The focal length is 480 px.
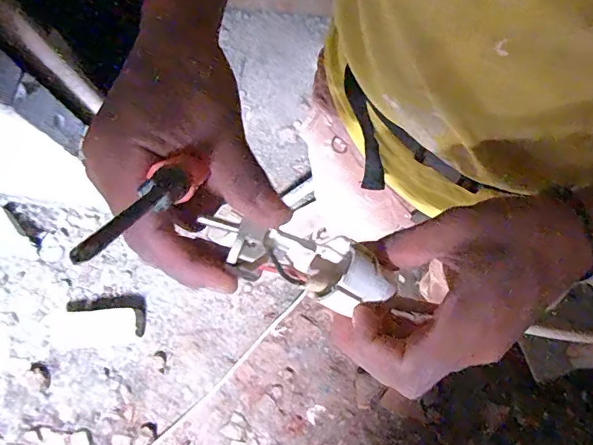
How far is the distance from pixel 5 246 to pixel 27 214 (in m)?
0.091

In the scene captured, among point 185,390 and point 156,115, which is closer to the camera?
point 156,115

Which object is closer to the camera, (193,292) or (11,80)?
(11,80)

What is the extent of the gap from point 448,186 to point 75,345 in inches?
41.14

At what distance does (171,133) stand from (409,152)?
8.59 inches

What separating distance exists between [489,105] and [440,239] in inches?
4.13

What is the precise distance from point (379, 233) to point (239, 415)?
638mm

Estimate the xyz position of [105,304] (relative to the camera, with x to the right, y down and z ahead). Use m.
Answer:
(-0.447, 0.193, 1.189)

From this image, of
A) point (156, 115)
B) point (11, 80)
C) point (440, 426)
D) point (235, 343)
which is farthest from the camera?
point (235, 343)

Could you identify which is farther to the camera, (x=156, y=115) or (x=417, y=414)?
(x=417, y=414)

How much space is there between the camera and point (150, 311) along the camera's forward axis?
1174mm

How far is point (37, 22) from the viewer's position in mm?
796

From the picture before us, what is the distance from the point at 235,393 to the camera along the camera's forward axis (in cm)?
110.6

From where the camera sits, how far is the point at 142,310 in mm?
1166

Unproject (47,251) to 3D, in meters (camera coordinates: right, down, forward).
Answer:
(-0.604, 0.071, 1.243)

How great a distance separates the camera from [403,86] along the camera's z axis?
32.5cm

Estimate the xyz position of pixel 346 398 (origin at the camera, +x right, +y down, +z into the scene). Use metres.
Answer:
(0.112, 0.385, 1.064)

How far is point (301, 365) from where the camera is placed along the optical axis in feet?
3.706

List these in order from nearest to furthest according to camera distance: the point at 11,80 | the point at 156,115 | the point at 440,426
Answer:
the point at 156,115 → the point at 11,80 → the point at 440,426

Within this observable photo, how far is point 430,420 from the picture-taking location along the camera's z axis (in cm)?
104.8

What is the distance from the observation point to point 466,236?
0.234 metres

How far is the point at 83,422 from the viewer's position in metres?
1.097

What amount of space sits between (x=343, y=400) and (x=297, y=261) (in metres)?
0.912
